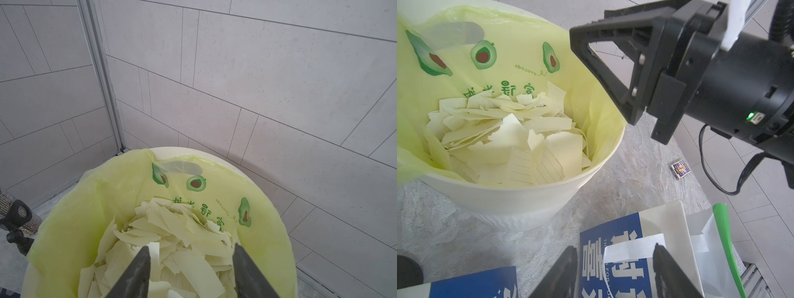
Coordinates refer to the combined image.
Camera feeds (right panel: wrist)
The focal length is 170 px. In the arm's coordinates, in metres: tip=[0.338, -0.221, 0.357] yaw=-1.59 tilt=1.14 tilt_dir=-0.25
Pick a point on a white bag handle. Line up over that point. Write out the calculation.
White bag handle: at (632, 249)
Where the gripper would land: (543, 273)
Error right in the picture ≈ 0.110 m
Error up in the picture ≈ 0.025 m
Picture right, in the arm's axes = (cos(yaw), sin(yaw)) = (cos(-1.59), sin(-1.59)) = (-0.019, -1.000)
Picture up, in the arm's axes = (-sin(yaw), cos(yaw)) = (1.000, -0.019)
Move = error right × picture right + error up × picture up = 0.110 × (-0.019, -1.000) + 0.025 × (1.000, -0.019) = (0.023, -0.110) m
New position = tip + move = (0.338, -0.221) + (0.023, -0.110) = (0.361, -0.331) m
Distance to move = √(0.023² + (-0.110)²) = 0.112 m
Lined up already (within 0.02 m)? 0.112 ≥ 0.02, so no
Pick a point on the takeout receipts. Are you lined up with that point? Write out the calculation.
Takeout receipts: at (508, 139)
Where the gripper would land: (543, 273)
Error right in the picture ≈ -0.102 m
Error up in the picture ≈ 0.133 m
Picture right, in the arm's axes = (cos(yaw), sin(yaw)) = (cos(-1.59), sin(-1.59)) = (-0.019, -1.000)
Picture up, in the arm's axes = (-sin(yaw), cos(yaw)) = (1.000, -0.019)
Move = error right × picture right + error up × picture up = -0.102 × (-0.019, -1.000) + 0.133 × (1.000, -0.019) = (0.135, 0.099) m
New position = tip + move = (0.338, -0.221) + (0.135, 0.099) = (0.473, -0.122) m
Distance to move = √(0.135² + 0.099²) = 0.167 m
Lined up (within 0.02 m)? 0.167 ≥ 0.02, so no
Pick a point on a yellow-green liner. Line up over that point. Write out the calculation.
Yellow-green liner: at (514, 51)
Where the gripper would land: (543, 273)
Error right in the picture ≈ -0.137 m
Error up in the picture ≈ 0.272 m
Picture right, in the arm's axes = (cos(yaw), sin(yaw)) = (cos(-1.59), sin(-1.59)) = (-0.019, -1.000)
Picture up, in the arm's axes = (-sin(yaw), cos(yaw)) = (1.000, -0.019)
Move = error right × picture right + error up × picture up = -0.137 × (-0.019, -1.000) + 0.272 × (1.000, -0.019) = (0.275, 0.132) m
New position = tip + move = (0.338, -0.221) + (0.275, 0.132) = (0.613, -0.089) m
Distance to move = √(0.275² + 0.132²) = 0.305 m
Lined up already (within 0.02 m)? 0.305 ≥ 0.02, so no
